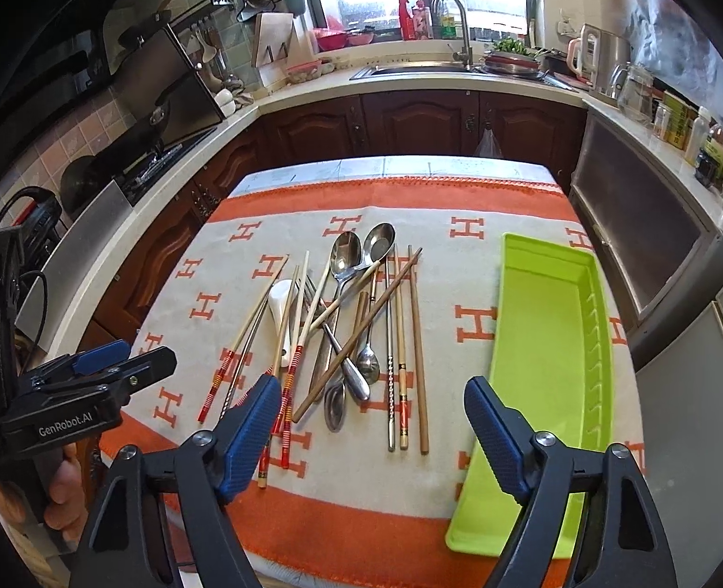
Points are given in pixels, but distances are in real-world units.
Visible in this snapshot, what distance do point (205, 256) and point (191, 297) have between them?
0.091m

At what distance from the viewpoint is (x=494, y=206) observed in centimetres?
38.5

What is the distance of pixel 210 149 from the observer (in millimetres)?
610

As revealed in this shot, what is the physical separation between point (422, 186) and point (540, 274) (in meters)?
0.240

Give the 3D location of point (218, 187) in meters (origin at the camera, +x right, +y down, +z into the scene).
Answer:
(-0.402, -0.302, 0.692)

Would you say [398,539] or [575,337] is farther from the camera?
[575,337]

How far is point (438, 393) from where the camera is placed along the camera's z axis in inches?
9.40

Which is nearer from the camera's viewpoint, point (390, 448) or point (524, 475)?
point (524, 475)

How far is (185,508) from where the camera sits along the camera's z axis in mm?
45

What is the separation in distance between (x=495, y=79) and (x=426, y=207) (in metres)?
0.651

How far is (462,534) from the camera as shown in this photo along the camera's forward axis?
15.4 cm

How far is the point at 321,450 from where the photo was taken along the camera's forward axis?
224 mm

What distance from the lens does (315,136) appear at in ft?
2.874

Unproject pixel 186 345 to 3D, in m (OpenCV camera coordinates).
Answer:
(-0.234, 0.065, 0.326)

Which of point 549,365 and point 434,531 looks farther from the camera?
point 549,365

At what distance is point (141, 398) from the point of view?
28.4cm

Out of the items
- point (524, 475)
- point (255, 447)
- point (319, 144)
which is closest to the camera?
point (524, 475)

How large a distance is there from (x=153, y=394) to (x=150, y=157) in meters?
0.772

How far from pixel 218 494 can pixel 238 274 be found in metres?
0.369

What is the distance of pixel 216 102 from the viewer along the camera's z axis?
698mm

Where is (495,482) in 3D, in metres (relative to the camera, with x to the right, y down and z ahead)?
(0.108, 0.152, 0.177)

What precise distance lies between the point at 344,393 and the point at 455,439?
0.106 metres

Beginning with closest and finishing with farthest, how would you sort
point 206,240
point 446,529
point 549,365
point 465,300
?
point 446,529 → point 549,365 → point 465,300 → point 206,240
